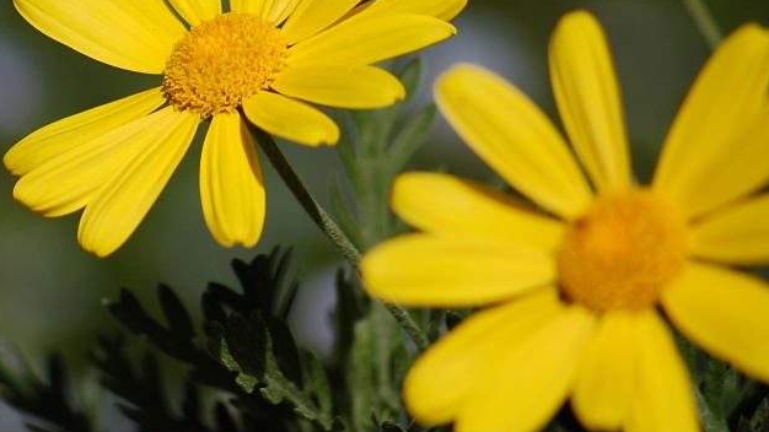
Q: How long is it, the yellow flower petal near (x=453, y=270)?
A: 0.8 in
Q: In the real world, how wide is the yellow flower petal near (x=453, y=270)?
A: 0.3 in
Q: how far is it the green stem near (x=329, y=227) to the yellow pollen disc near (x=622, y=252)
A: 1.3 in
